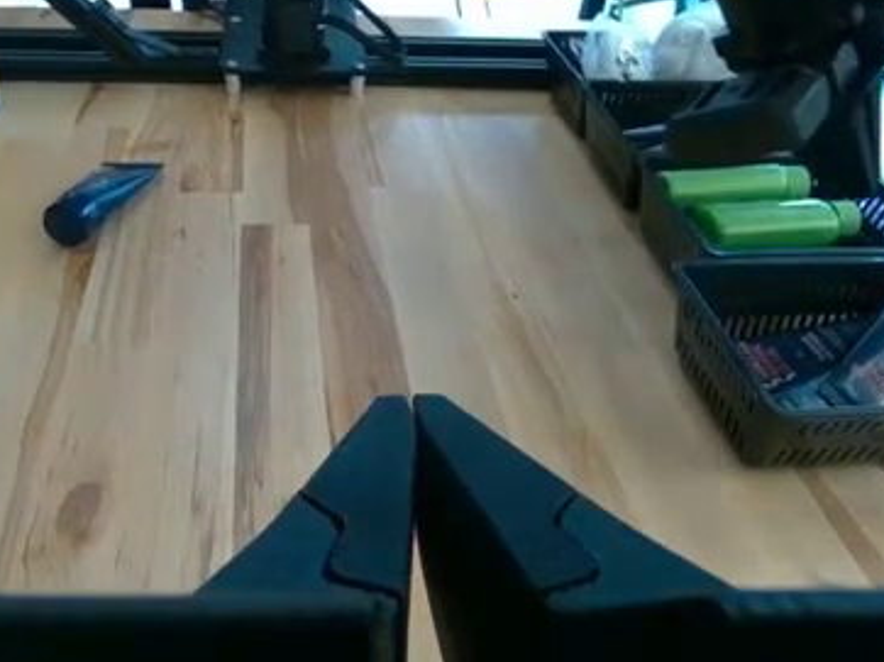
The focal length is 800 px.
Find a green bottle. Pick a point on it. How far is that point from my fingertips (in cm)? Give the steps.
Where the fingertips would meet: pixel (423, 421), depth: about 10.9 cm
Green bottle: pixel (787, 223), depth: about 46.8 cm
Forward = object depth - fingertip depth = 46.8 - 10.9 = 35.9 cm
Right of the fingertips: about 25.1 cm
Down from the fingertips: about -5.5 cm
Distance = sqrt(forward^2 + right^2 + down^2) = sqrt(35.9^2 + 25.1^2 + (-5.5)^2) = 44.1 cm
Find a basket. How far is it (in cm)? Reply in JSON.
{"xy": [831, 284], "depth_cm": 43.2}
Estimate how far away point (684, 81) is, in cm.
60.0
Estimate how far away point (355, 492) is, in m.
0.075
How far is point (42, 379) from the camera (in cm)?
39.8
